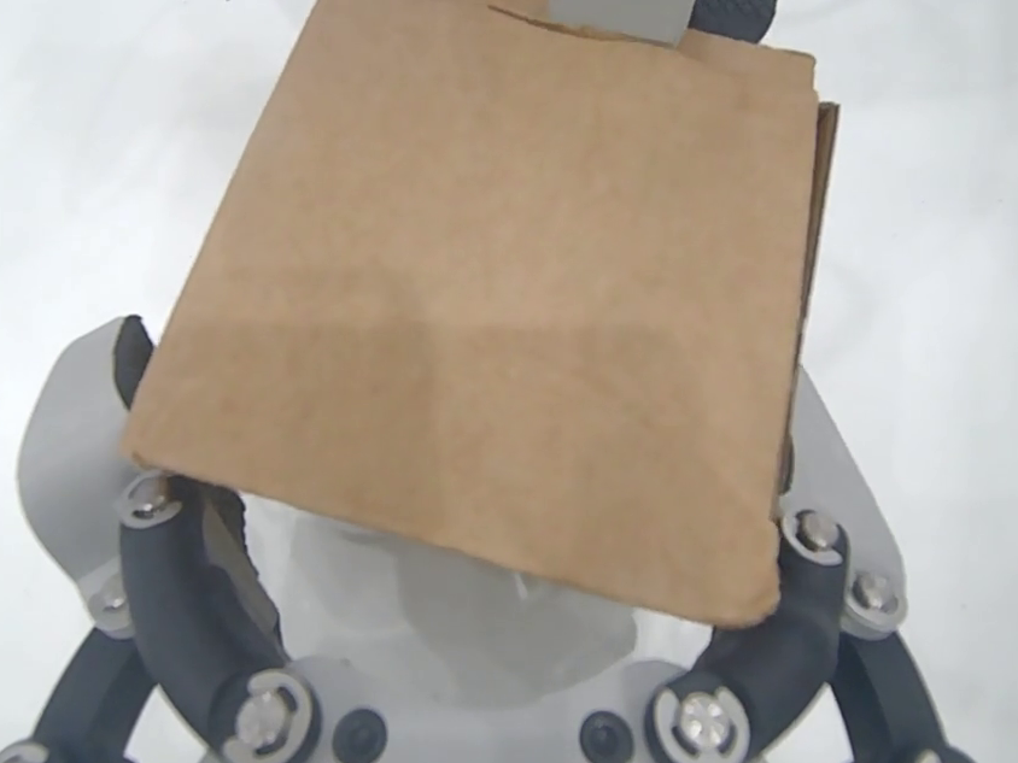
1. Is the width of the cardboard @ (495, 294) above 5.1 centimetres? Yes or no?
yes
2. What's the range from the camera to the cardboard @ (495, 294)?
about 7.5 centimetres
